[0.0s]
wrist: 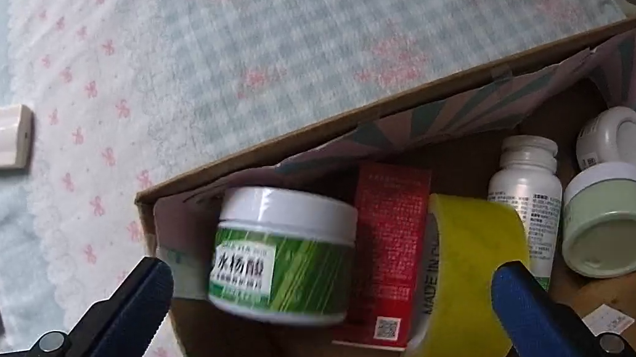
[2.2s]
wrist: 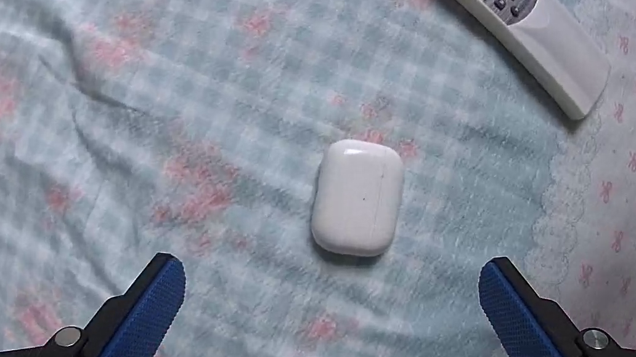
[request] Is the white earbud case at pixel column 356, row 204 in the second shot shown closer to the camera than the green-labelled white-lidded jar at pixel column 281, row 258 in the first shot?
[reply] No.
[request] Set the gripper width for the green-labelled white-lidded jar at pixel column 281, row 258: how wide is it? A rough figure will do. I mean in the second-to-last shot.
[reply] About 67 mm.
